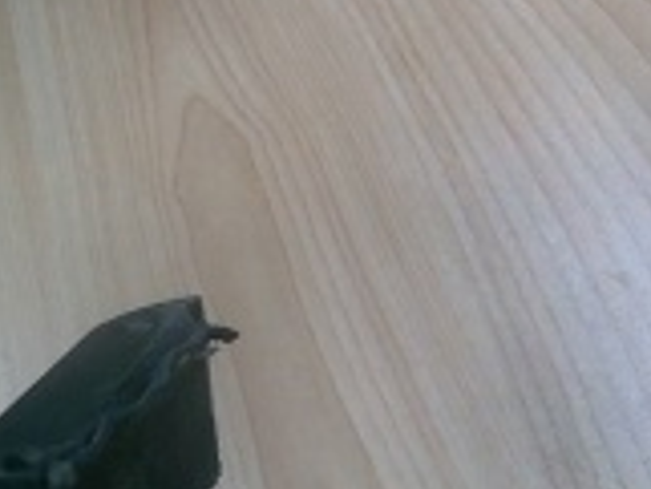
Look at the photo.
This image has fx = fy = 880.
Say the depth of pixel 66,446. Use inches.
about 3 in
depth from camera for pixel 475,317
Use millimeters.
about 200 mm
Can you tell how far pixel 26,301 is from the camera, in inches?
about 9 in
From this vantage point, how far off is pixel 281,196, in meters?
about 0.23 m
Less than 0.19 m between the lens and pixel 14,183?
no
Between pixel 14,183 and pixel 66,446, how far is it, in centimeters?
about 20 cm
